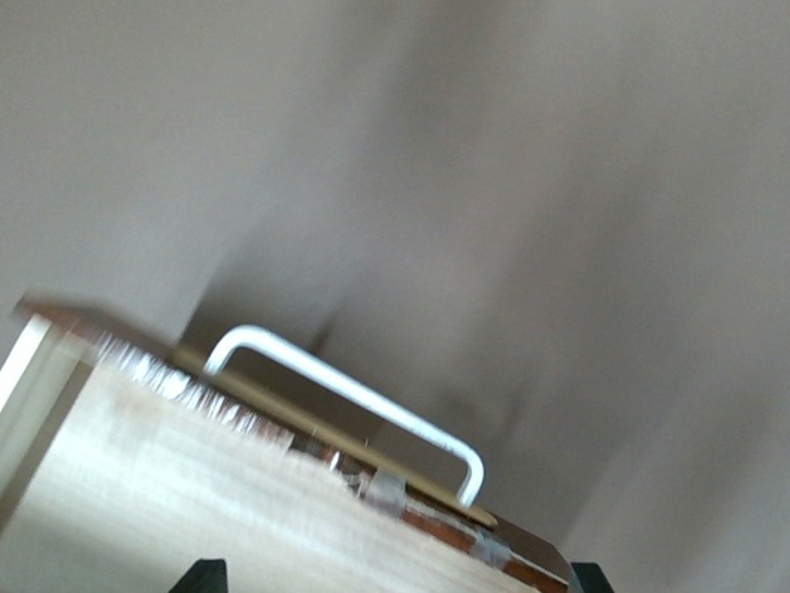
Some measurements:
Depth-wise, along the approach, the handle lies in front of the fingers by twenty-one centimetres.
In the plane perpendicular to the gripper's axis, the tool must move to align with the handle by nine centimetres to the left and five centimetres up.
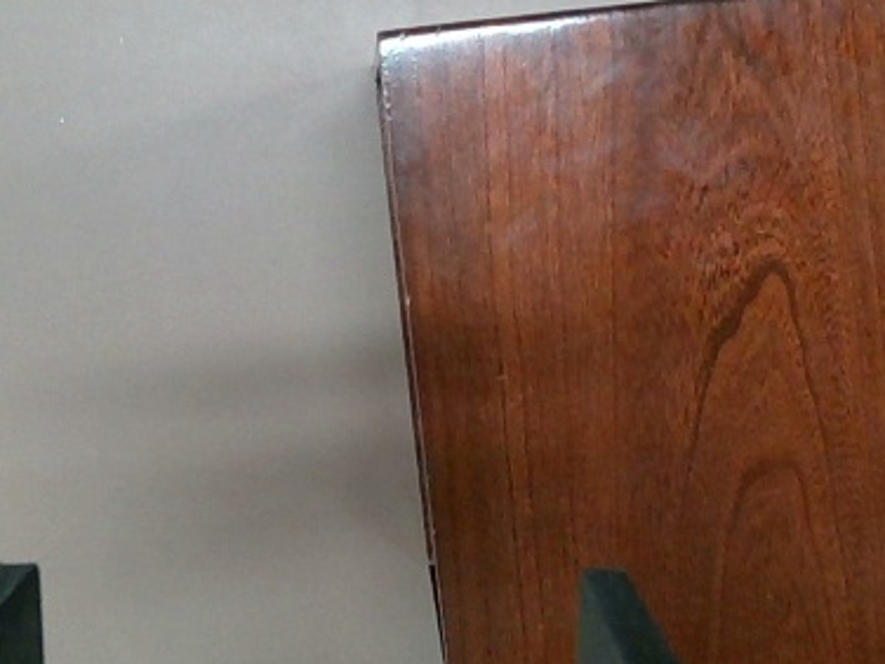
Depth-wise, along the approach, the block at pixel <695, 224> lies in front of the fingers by twenty-three centimetres.
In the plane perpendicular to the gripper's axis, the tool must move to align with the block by fifteen centimetres to the right and five centimetres up.
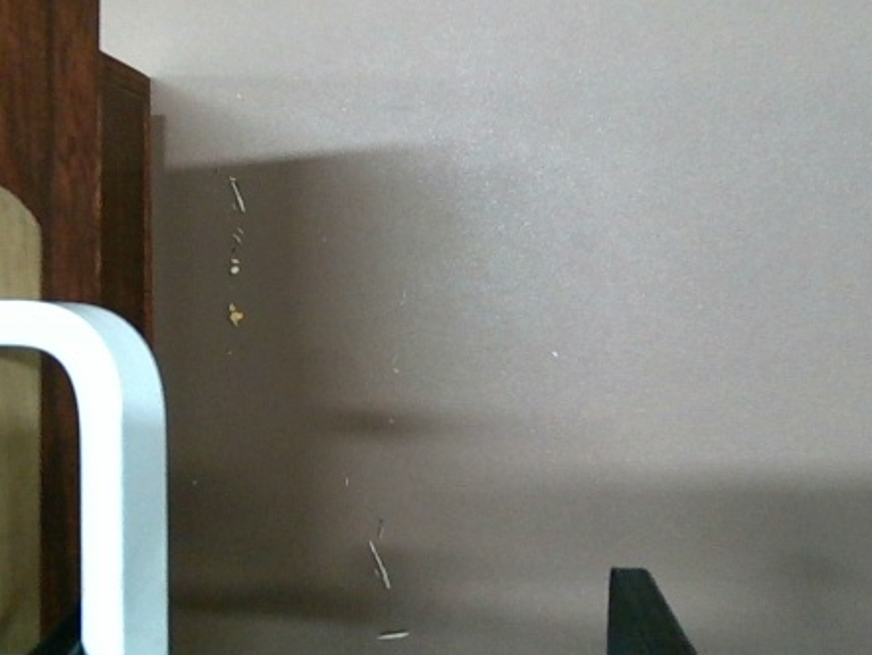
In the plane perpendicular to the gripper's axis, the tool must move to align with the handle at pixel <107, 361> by four centimetres to the left and six centimetres up.
